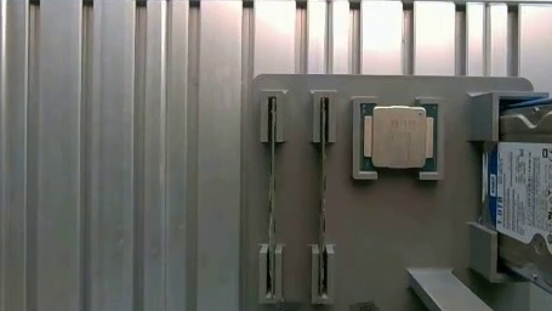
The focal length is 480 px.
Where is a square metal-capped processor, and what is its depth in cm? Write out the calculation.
Location: (398, 125)
Edge pixels: (399, 106), (399, 168)
Apparent size = 168 − 106 = 62 px
Physical size ≈ 4.3 cm
Depth = focal length × physical size ÷ apparent size = 480 × 4.3 ÷ 62 = 33.3 cm
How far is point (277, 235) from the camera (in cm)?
34.8
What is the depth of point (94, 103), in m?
0.354
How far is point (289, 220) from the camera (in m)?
0.348
